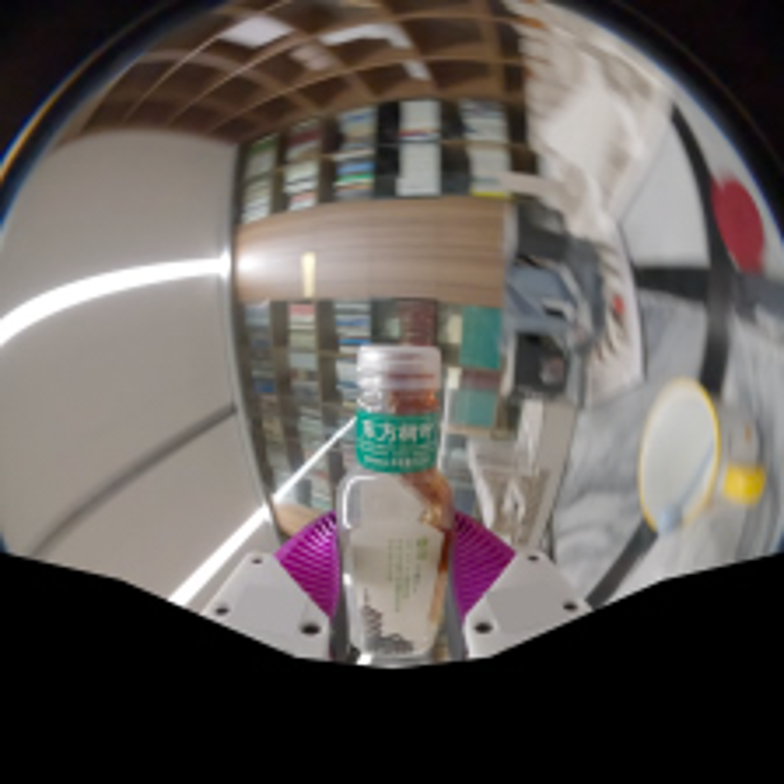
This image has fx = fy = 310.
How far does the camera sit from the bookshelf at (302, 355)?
Looks like 100.4 inches.
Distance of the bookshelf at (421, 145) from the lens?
The camera is 64.8 inches from the bookshelf at (421, 145).
